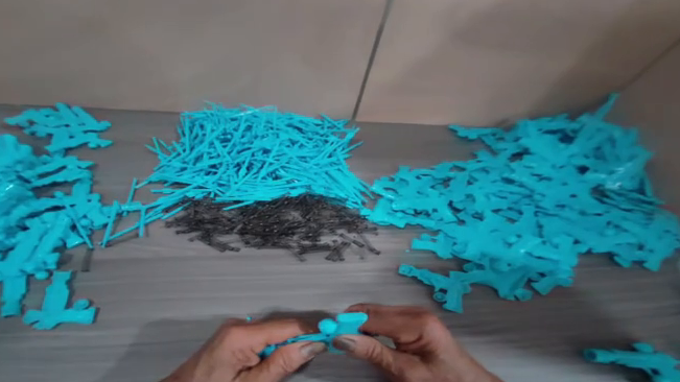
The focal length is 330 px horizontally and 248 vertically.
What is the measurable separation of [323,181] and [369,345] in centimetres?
29.6

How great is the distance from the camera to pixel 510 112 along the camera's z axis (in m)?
0.649

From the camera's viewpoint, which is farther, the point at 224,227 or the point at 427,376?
the point at 224,227

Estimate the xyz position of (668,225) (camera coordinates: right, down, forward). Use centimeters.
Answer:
(42.9, 6.6, 48.1)

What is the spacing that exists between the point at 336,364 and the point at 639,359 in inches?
11.80

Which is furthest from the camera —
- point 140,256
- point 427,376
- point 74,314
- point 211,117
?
point 211,117

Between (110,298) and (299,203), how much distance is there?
254 mm

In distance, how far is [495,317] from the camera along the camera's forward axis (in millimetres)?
338

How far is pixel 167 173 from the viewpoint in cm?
43.1

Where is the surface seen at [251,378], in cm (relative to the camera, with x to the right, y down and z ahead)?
(-5.4, 15.2, 17.0)

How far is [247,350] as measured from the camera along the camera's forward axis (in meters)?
0.180

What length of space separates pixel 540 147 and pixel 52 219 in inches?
27.27

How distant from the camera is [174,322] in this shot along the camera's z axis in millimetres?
270

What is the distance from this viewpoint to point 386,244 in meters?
0.395

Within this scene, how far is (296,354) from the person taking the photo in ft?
0.624

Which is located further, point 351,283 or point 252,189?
point 252,189

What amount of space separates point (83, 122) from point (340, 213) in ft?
1.421

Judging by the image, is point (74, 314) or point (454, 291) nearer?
point (74, 314)

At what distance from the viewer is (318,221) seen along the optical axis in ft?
1.330

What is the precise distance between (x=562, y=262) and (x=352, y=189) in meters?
0.275

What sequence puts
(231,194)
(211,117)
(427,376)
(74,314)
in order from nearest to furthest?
(427,376), (74,314), (231,194), (211,117)

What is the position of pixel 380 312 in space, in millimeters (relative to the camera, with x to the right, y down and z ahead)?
(29, 114, 218)

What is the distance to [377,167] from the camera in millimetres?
630
